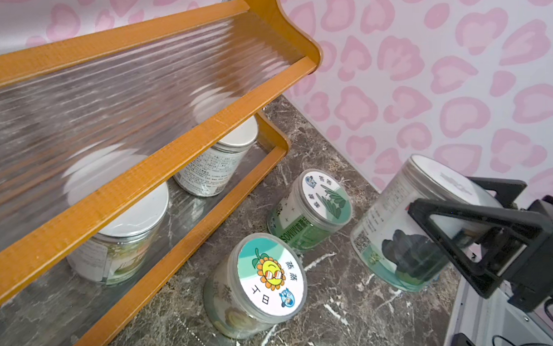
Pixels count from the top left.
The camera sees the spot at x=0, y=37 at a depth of 0.380 meters.
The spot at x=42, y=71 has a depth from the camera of 0.207 meters.
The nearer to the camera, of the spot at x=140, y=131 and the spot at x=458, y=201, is the spot at x=140, y=131.
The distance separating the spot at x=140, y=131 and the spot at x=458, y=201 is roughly 0.262 meters.
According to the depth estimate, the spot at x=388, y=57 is 0.671 meters from the camera.
